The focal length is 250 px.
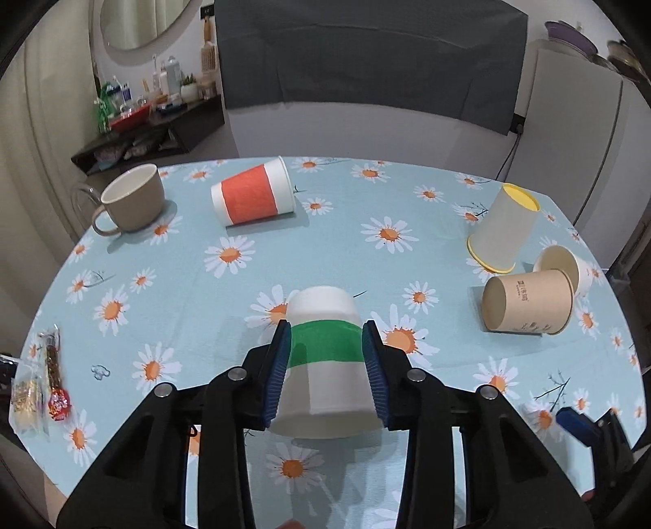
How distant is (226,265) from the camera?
25.3 cm

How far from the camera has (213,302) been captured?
0.728ft

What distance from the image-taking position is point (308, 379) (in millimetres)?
109

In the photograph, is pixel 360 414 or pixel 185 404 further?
pixel 360 414

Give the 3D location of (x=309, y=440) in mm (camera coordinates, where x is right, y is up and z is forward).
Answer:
(-11, -123, 146)

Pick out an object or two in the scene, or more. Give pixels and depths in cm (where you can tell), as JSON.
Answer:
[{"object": "tan mug", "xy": [129, 199], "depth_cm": 24.9}, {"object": "yellow-rimmed cup", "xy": [504, 228], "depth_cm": 22.3}, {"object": "brown cup", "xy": [529, 303], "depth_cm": 16.3}, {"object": "green band", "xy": [324, 355]}, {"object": "daisy-print cloth", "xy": [244, 293], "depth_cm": 23.0}, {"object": "orange-banded cup", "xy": [254, 195], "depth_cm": 26.3}]

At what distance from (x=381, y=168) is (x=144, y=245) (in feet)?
1.30

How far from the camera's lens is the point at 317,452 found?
0.457ft

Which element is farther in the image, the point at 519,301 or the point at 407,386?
the point at 519,301

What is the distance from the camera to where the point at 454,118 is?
0.75 m

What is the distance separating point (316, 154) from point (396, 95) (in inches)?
15.73

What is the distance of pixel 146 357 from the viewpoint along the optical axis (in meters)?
0.18

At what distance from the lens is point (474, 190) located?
38.5 cm

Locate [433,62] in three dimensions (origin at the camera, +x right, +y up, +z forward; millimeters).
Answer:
(382, 713, 599)

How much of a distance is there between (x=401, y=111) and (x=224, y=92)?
2.239 feet

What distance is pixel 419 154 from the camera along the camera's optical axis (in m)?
0.89

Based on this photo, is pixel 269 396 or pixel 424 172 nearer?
pixel 269 396

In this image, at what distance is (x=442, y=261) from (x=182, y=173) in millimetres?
471
